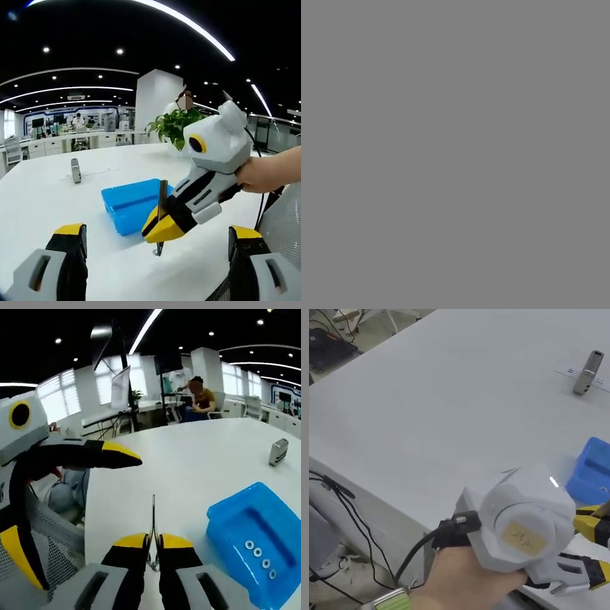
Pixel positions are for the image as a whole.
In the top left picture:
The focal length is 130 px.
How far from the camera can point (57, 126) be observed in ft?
14.204

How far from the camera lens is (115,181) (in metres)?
0.463

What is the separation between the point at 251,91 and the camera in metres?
3.085

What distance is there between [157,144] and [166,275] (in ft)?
3.937

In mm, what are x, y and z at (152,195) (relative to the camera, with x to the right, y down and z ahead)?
(5, 122, 346)

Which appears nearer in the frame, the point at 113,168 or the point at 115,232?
the point at 115,232

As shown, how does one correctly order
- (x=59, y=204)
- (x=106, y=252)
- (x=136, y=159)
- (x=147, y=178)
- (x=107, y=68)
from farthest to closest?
1. (x=107, y=68)
2. (x=136, y=159)
3. (x=147, y=178)
4. (x=59, y=204)
5. (x=106, y=252)

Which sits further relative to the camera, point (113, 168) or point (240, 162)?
point (113, 168)

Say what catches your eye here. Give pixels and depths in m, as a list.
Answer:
- tweezers [162, 207]: 0.153 m
- container [129, 203]: 0.312 m

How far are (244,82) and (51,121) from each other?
7.179 metres

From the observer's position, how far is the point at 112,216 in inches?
8.87

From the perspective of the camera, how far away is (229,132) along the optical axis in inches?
5.01

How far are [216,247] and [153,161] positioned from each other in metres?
0.588

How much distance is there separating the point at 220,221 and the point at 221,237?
60 mm

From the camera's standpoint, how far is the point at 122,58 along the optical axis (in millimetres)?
2624

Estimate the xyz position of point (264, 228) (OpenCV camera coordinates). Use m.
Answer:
(0.274, 0.184, 0.186)

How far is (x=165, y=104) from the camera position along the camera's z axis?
3.071 m

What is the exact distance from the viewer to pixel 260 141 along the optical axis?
432.3cm
